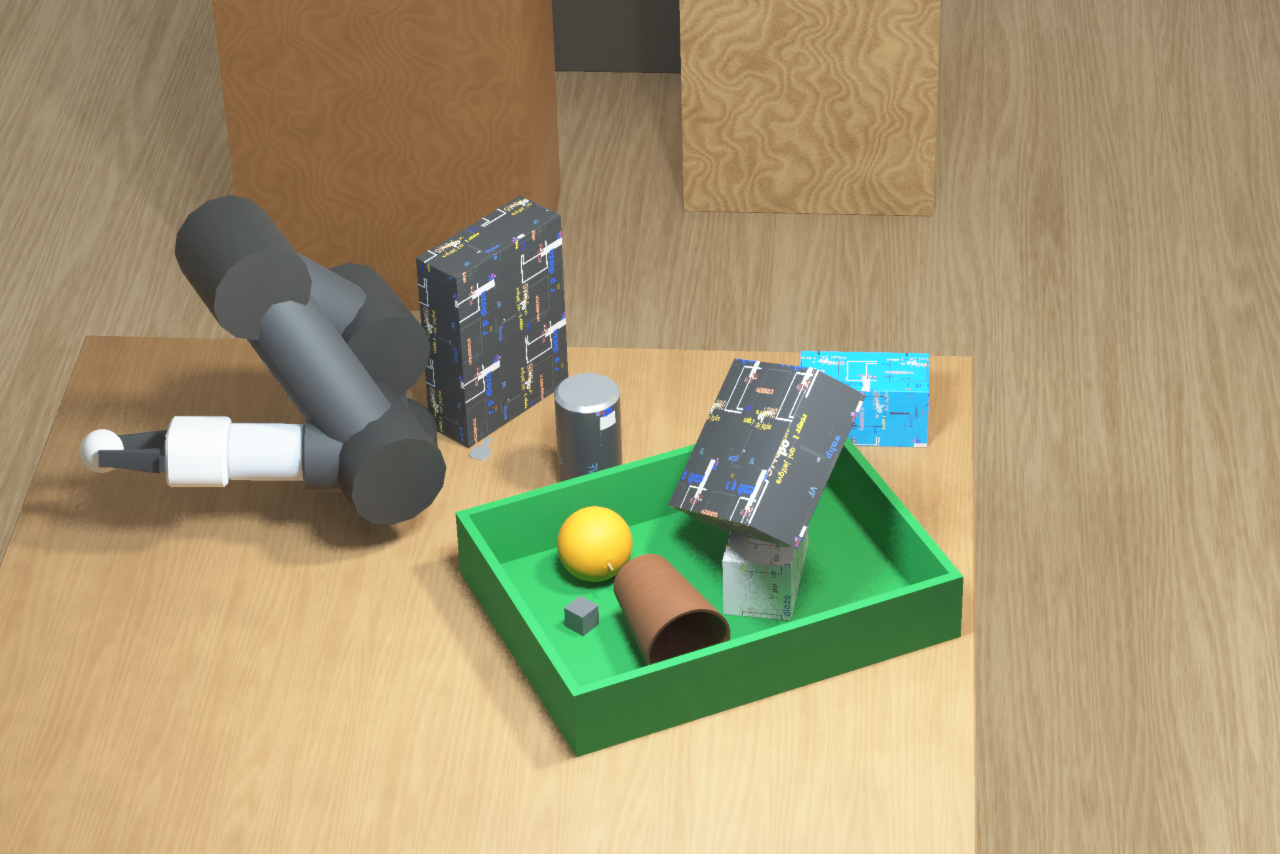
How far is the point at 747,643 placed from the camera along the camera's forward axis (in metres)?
2.996

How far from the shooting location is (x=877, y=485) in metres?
3.181

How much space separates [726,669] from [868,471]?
0.304 metres

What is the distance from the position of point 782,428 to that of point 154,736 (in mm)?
653

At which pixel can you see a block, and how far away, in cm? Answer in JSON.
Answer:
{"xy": [581, 616], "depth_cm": 310.7}

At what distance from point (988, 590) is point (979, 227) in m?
0.853

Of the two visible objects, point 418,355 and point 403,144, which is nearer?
point 418,355

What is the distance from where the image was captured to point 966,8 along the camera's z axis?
537.8cm

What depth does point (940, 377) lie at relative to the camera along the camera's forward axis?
345.1 cm

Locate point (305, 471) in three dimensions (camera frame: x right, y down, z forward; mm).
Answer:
(-328, 44, 3179)

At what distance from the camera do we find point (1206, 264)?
4.751m

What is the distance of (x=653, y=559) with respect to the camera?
121.83 inches

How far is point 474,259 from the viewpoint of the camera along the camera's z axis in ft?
10.725

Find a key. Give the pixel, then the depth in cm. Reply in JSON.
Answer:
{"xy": [481, 451], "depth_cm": 336.2}

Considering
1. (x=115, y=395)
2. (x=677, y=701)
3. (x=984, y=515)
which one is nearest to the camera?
(x=677, y=701)

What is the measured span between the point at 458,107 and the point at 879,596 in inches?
64.52

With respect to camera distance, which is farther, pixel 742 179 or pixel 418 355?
pixel 742 179

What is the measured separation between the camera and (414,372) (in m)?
3.262

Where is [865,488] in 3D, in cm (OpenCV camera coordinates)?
(22.4, 6.1, 321.2)
